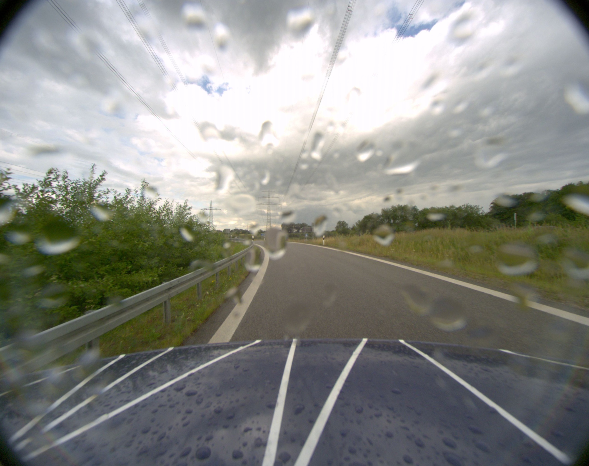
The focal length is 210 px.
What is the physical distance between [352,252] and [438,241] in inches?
215

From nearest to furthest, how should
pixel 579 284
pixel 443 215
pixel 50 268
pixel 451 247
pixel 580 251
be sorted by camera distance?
pixel 50 268 < pixel 579 284 < pixel 580 251 < pixel 451 247 < pixel 443 215

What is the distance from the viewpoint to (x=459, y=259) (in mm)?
10666

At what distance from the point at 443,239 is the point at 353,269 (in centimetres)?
926

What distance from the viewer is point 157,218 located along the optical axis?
7127mm

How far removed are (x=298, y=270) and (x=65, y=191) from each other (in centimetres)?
817

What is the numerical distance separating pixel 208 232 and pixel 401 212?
52035 mm

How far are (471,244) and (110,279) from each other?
15452 millimetres

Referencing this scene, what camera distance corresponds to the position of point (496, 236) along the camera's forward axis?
12497 mm

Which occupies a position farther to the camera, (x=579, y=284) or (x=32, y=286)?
(x=579, y=284)

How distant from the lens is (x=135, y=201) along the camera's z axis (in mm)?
6764

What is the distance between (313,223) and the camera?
37.5 m

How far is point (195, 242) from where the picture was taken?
8558 millimetres

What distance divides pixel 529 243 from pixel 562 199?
3255 inches

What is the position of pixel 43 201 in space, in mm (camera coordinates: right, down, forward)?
(-5637, -750, 4631)

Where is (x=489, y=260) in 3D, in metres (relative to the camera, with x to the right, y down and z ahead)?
(8.98, 1.15, 9.60)

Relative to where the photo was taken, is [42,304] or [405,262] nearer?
[42,304]

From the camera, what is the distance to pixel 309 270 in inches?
339

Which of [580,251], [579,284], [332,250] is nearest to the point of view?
[579,284]

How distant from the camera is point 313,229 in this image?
37648 mm

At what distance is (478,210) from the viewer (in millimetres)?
45456

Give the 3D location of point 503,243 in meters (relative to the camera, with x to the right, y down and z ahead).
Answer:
(10.94, 0.42, 10.87)

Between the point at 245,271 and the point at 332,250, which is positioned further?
the point at 332,250
